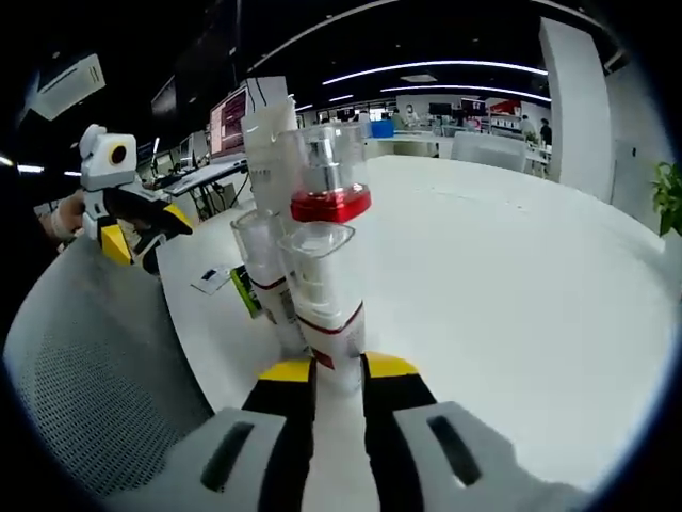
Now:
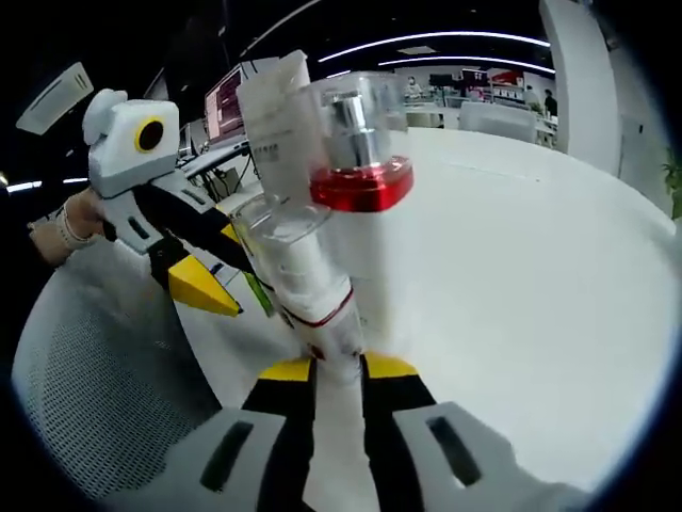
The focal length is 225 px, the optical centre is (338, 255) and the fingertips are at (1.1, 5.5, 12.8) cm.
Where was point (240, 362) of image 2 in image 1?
[227, 362]
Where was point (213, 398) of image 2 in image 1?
[200, 394]
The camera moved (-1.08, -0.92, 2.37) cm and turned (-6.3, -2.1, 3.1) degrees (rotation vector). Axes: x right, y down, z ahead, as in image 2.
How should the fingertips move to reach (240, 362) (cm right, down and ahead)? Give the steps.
Match in image 1: (227, 362)
Lens distortion: too large to triangulate
Depth ≈ 16.6 cm
Right of the camera ≈ -8.5 cm
Down from the camera ≈ 9.3 cm
Offset = (right, down, depth) - fingertips = (-8.5, 9.3, 16.6) - (1.1, 5.5, 12.8) = (-9.6, 3.8, 3.8) cm
If I closed now, would that point be between the fingertips? no
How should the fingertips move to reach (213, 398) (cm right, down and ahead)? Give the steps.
Match in image 1: (200, 394)
Lens distortion: too large to triangulate
Depth ≈ 14.3 cm
Right of the camera ≈ -10.8 cm
Down from the camera ≈ 12.4 cm
Offset = (right, down, depth) - fingertips = (-10.8, 12.4, 14.3) - (1.1, 5.5, 12.8) = (-11.9, 6.9, 1.5) cm
If I closed now, would that point be between the fingertips? no
